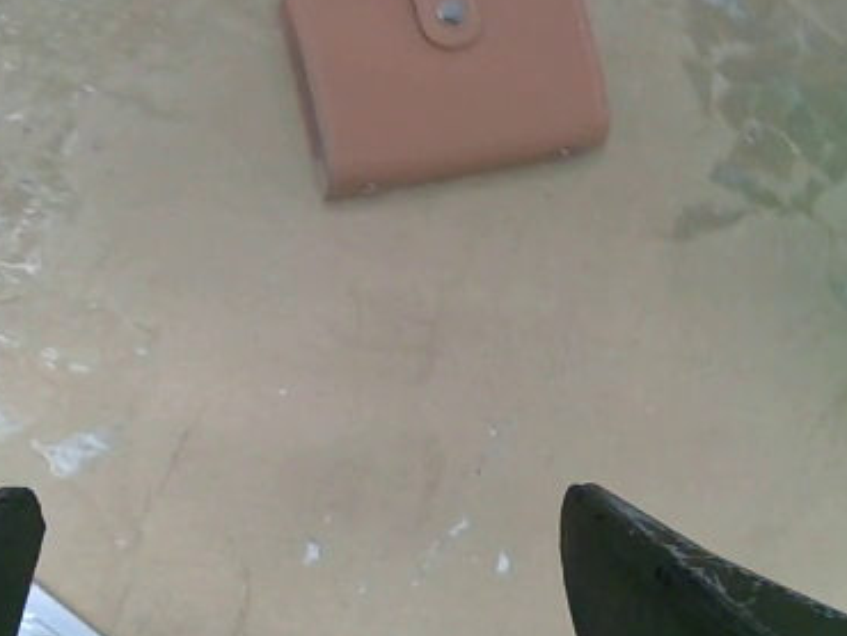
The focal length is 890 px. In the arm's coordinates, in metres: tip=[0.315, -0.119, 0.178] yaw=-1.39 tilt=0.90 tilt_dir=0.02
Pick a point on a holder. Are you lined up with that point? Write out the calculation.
Holder: pixel (447, 65)
Spot straight below the gripper: (222, 451)
Error right in the image ≈ 0.072 m
Error up in the image ≈ 0.130 m
Image right, in the arm's axes = (cos(yaw), sin(yaw)) = (cos(-1.39), sin(-1.39)) = (0.180, -0.984)
Image up, in the arm's axes = (-sin(yaw), cos(yaw)) = (0.984, 0.180)
Move = error right * image right + error up * image up = 0.072 * (0.180, -0.984) + 0.130 * (0.984, 0.180) = (0.141, -0.047) m
Target = tip + move = (0.315, -0.119) + (0.141, -0.047) = (0.456, -0.166) m
Length of the move = sqrt(0.141^2 + (-0.047)^2) = 0.149 m
Lined up (within 0.02 m)? 0.149 >= 0.02, so no
